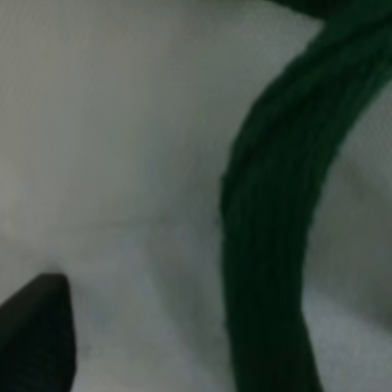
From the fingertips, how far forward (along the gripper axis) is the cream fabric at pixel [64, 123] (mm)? 7
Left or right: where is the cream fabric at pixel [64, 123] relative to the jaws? left
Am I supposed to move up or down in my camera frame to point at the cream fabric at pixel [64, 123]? up
